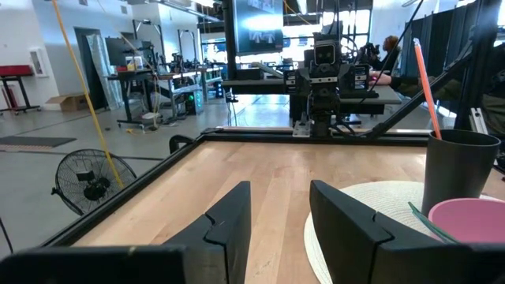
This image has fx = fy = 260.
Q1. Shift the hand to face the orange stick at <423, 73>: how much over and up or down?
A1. Right 23.8 centimeters, up 2.6 centimeters

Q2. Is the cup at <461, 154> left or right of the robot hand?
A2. Right

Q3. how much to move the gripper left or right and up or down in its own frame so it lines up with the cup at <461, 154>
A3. Right 25.3 centimeters, down 6.6 centimeters

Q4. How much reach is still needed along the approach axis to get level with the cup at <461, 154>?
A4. 20.3 centimeters

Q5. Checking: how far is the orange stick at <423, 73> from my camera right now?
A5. 37.5 centimeters

